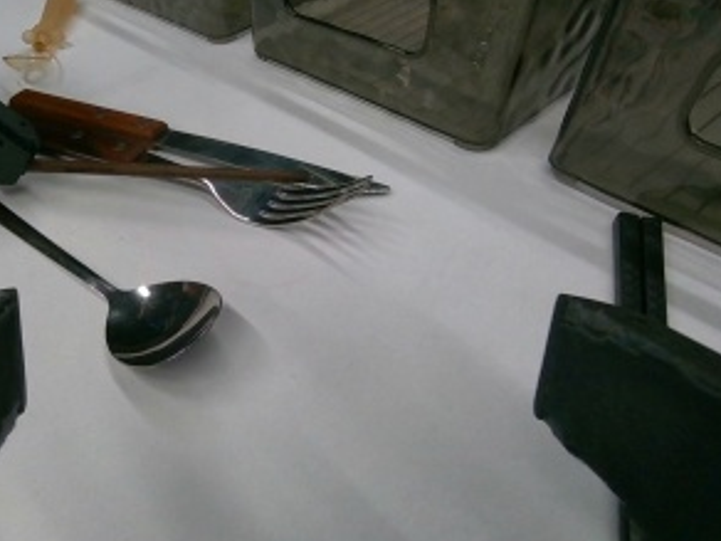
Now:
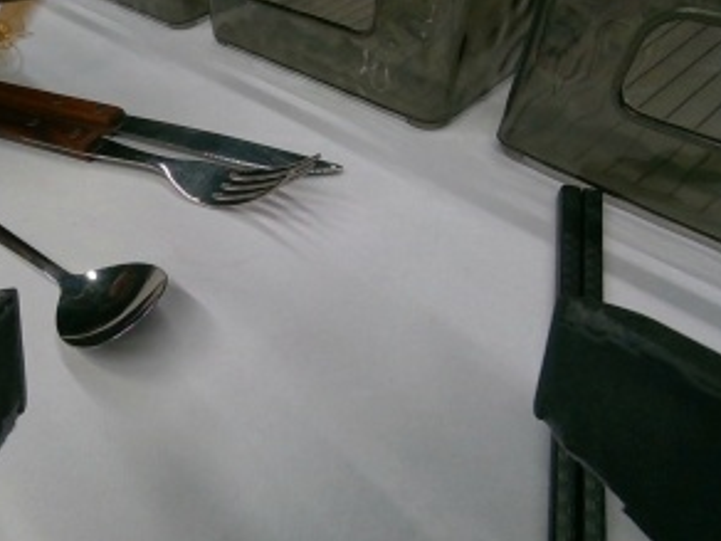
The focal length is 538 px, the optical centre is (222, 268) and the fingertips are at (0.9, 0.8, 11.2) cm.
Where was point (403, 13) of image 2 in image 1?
[456, 35]
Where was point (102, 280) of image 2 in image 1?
[152, 297]
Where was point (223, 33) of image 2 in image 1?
[264, 48]
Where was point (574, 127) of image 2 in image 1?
[630, 152]
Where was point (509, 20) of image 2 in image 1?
[562, 44]
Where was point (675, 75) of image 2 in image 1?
out of view
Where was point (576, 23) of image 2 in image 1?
[637, 49]
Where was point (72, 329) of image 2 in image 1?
[124, 347]
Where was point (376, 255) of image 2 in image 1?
[428, 279]
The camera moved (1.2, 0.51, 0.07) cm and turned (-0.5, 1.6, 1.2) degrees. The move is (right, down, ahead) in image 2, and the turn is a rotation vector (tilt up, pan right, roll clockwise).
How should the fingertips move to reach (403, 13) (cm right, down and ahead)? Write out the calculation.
Match in image 1: (456, 35)
Lens distortion: small
Without the rotation = (456, 35) rotated by (0.5, -1.6, -1.2) degrees = (434, 27)
Parallax in x = 434 - 403 = 31 px
Pixels from centre = 434 - 222 = 212 px
Depth = (focal length * move right - pixels from centre * move ahead) / parallax = (538 * 1.2 - 212 * 0.07) / 31 = (645.6 - 14.84) / 31 = 630.76 / 31 = 20.3 cm
Right of the camera = (x - centre x) * depth / focal length = (403 - 222) * 20.3 / 538 = 6.8 cm
Down from the camera = (y - centre y) * depth / focal length = (13 - 268) * 20.3 / 538 = -9.6 cm
From the fingertips = (right, down, depth) - fingertips = (6.8, -9.6, 20.3) - (0.9, 0.8, 11.2) = (5.9, -10.4, 9.1) cm
Is that point where the fingertips would close? no
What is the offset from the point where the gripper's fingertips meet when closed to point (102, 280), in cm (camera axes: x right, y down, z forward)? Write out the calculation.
Match in image 1: (152, 297)
Lens distortion: small
Without the rotation = (152, 297) rotated by (0.5, -1.6, -1.2) degrees = (137, 294)
Parallax in x = 137 - 102 = 35 px
Pixels from centre = 137 - 222 = -85 px
Depth = (focal length * move right - pixels from centre * move ahead) / parallax = (538 * 1.2 - (-85) * 0.07) / 35 = (645.6 - (-5.95)) / 35 = 651.55 / 35 = 18.6 cm
Right of the camera = (x - centre x) * depth / focal length = (102 - 222) * 18.6 / 538 = -4.1 cm
Down from the camera = (y - centre y) * depth / focal length = (280 - 268) * 18.6 / 538 = 0.4 cm
From the fingertips = (right, down, depth) - fingertips = (-4.1, 0.4, 18.6) - (0.9, 0.8, 11.2) = (-5.0, -0.4, 7.4) cm
Is that point where the fingertips would close? no
